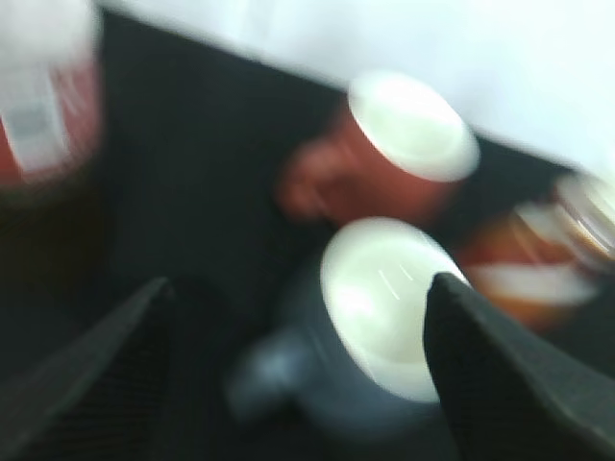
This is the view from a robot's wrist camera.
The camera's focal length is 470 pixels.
fingertip-to-grey mug at <374, 327> distance:
7 cm
